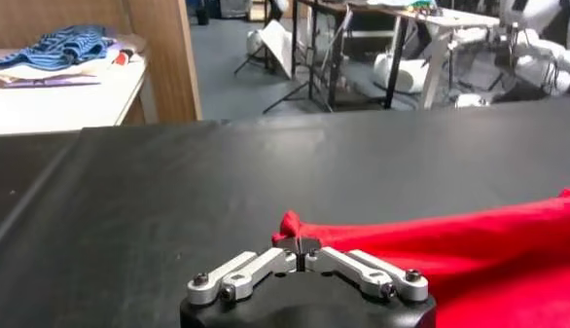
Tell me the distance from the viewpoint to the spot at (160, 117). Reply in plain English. Maybe 1.12 m.
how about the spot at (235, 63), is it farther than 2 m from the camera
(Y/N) Y
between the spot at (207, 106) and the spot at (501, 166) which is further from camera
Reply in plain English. The spot at (207, 106) is the farther one.
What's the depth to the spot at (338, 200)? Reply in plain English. The camera is 0.39 m from the spot at (338, 200).
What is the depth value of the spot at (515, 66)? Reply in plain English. Looks like 1.80 m.
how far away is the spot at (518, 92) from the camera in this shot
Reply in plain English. That's 1.99 m.
